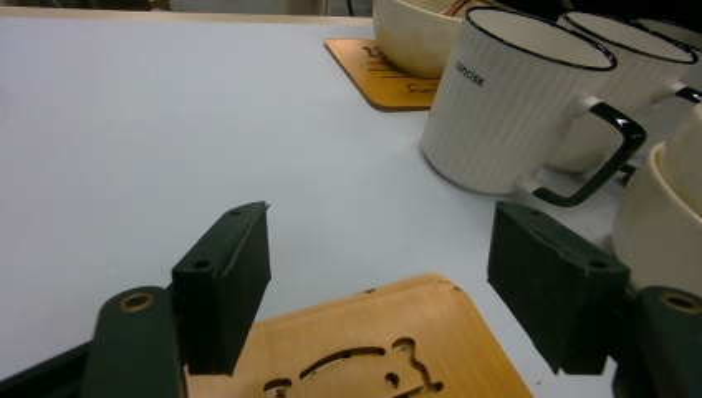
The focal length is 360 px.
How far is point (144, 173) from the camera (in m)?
0.204
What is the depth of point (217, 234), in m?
0.082
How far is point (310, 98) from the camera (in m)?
0.296
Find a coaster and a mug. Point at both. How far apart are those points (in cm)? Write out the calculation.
Coaster: pixel (396, 92), depth ≈ 32.5 cm
Mug: pixel (525, 70), depth ≈ 18.5 cm
Difference in the image plane ≈ 5.8 cm
Depth difference = 32.5 − 18.5 = 14.0 cm
Straight-line distance = √(difference in the image plane² + depth difference²) = √(5.8² + 14.0²) = 15.2 cm
